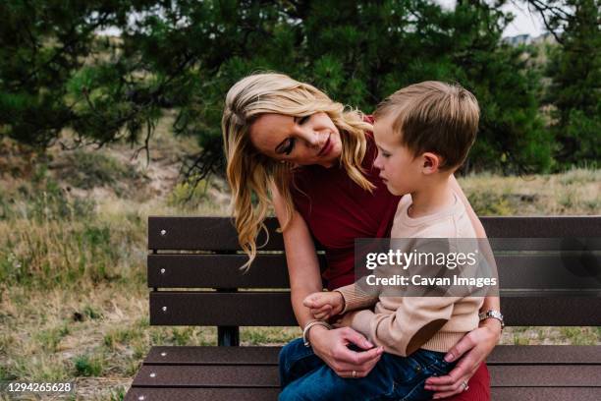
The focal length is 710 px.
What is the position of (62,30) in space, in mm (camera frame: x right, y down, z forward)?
(-2042, -1452, 6113)

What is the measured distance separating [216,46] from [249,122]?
3.83 m

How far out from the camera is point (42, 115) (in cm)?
583

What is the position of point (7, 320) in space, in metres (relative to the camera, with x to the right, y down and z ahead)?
(-1.58, 0.65, 3.84)

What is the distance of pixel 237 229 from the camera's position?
7.70 ft

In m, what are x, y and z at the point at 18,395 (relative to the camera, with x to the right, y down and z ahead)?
(-1.14, 0.79, 2.88)

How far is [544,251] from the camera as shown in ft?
8.20

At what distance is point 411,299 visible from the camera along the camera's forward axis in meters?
1.66

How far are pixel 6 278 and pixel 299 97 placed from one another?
10.1 feet

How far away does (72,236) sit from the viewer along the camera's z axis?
16.5 feet

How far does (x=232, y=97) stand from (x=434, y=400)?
98cm

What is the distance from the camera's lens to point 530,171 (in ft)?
20.6

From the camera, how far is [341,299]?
1.97m

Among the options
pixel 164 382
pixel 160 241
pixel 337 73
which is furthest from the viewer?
pixel 337 73

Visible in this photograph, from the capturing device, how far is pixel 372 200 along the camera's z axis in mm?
2092

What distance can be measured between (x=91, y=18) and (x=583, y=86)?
21.6 feet

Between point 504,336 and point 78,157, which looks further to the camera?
point 78,157

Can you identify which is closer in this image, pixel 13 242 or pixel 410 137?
pixel 410 137

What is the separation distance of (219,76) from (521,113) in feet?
8.20

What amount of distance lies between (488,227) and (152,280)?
1.20m

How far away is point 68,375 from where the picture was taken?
3111 mm

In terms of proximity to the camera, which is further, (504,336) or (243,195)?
(504,336)

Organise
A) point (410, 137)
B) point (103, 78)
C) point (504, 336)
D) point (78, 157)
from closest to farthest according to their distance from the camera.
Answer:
point (410, 137) < point (504, 336) < point (103, 78) < point (78, 157)
